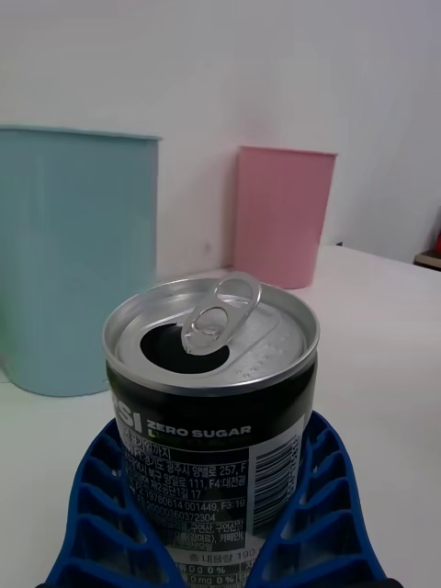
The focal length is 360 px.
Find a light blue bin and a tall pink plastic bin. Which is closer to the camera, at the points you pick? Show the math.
Light blue bin: at (73, 230), depth ~ 27.0 cm
Tall pink plastic bin: at (280, 209), depth ~ 57.0 cm
Depths: 27.0 < 57.0
Answer: light blue bin
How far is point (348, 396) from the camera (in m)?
0.351
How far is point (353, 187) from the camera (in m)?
0.924
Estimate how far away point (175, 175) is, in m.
0.565
